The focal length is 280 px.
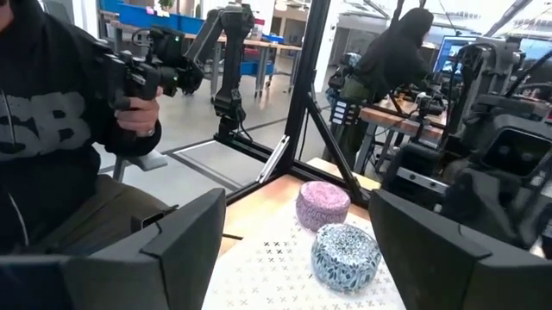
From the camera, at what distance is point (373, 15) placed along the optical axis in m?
4.683

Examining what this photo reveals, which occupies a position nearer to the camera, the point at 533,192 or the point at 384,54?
the point at 533,192

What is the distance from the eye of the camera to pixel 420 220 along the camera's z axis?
7.7 cm

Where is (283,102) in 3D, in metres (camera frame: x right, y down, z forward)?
(0.146, -0.899, 4.996)

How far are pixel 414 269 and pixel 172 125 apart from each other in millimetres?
3475

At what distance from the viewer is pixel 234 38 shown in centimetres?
74.6

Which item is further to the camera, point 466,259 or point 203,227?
point 203,227

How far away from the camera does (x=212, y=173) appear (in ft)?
7.866

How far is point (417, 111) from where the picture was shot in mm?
1862

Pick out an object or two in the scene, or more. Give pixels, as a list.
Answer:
- seated person [59, 147]

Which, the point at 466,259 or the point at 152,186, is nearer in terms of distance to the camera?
the point at 466,259

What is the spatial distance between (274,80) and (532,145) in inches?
227.17

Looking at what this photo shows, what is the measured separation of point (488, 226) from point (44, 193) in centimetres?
64.1

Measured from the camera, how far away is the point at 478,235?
70 millimetres

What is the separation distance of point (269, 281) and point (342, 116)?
6.175 feet

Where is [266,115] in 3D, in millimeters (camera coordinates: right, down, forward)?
(-119, -548, 4101)

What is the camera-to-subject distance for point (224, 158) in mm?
2729

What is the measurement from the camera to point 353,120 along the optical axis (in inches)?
79.48
